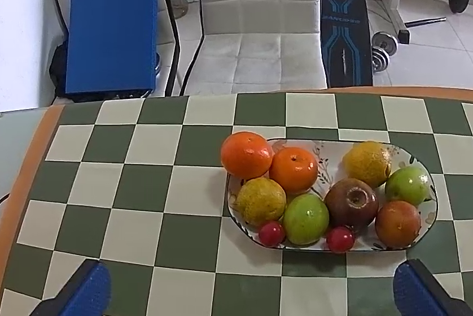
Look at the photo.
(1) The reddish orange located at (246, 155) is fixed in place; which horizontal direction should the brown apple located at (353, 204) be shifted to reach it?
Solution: left
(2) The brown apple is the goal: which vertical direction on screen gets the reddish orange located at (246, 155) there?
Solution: down
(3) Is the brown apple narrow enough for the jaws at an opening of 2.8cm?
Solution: nope
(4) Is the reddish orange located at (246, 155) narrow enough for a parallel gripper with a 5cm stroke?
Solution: nope
